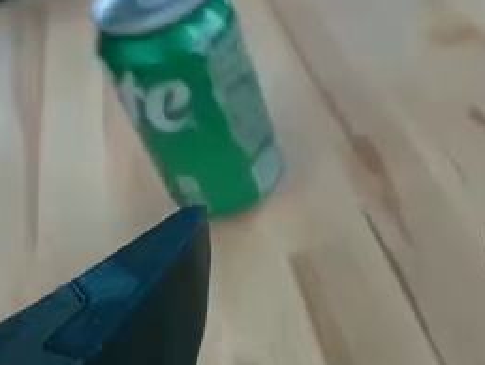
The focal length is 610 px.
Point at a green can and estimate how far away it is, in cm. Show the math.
Location: (172, 46)
Edges: (132, 119), (250, 60)
Size in pixels = sqrt((250 - 132)**2 + (119 - 60)**2) = 132 px
Real size ~ 5.9 cm
Depth = focal length * real size / size in pixels = 610 * 5.9 / 132 = 27.3 cm
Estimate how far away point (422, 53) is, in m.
0.398
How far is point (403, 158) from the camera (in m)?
0.334
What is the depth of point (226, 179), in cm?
30.2
